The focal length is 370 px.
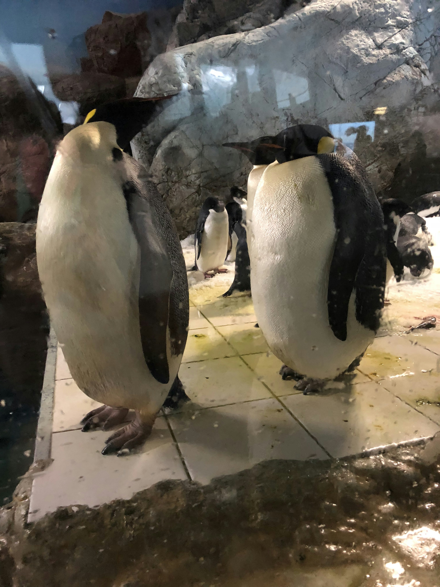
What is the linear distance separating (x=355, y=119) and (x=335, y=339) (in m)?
0.63

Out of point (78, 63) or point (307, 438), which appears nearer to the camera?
point (78, 63)

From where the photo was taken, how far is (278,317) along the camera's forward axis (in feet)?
3.79

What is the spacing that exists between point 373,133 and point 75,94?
0.79m

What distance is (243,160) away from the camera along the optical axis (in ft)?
3.76

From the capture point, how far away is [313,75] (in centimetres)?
102

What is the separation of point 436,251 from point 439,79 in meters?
0.81

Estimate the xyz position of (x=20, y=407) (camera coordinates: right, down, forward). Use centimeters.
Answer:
(-56, 32, 105)

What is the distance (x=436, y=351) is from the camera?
142cm

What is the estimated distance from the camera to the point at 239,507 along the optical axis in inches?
30.3

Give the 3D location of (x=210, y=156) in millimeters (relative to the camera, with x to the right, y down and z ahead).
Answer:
(-28, -386, 1053)

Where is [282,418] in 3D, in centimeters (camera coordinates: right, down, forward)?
(18, 36, 108)

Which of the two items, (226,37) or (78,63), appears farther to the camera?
(226,37)

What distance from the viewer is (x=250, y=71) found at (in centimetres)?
96

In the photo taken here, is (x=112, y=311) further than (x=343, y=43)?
No

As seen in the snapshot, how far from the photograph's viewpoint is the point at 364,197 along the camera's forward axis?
1051 millimetres

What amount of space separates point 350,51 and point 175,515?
129cm

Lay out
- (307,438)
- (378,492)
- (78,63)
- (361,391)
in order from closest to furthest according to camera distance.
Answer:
(78,63), (378,492), (307,438), (361,391)

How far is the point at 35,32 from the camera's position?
2.15 ft

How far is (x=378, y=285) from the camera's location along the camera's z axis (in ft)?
3.77

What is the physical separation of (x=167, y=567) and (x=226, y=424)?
0.44m

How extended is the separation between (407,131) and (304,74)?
13.5 inches

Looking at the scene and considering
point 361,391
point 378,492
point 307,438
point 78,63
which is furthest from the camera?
point 361,391
